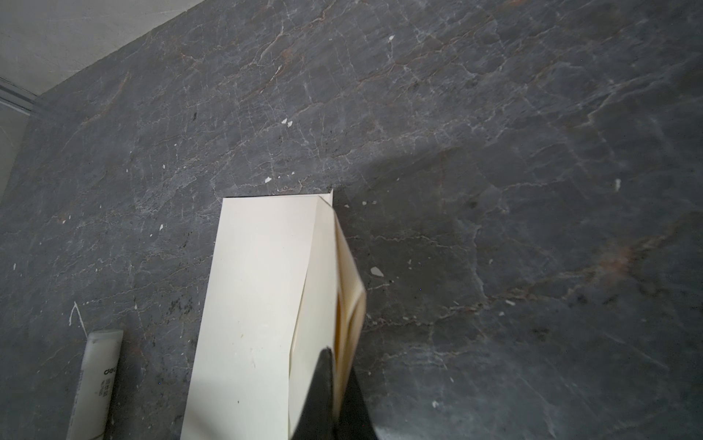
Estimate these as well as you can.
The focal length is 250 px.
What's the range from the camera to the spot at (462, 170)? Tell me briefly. Estimated at 159 millimetres.
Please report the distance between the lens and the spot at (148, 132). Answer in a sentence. I'd say 313 millimetres.
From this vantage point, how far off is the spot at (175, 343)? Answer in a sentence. The spot at (175, 343) sits about 219 millimetres away.
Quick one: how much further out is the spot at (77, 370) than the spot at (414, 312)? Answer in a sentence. It's 112 millimetres deeper.
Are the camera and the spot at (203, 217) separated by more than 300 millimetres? no
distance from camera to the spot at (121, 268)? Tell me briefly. Depth: 273 millimetres.
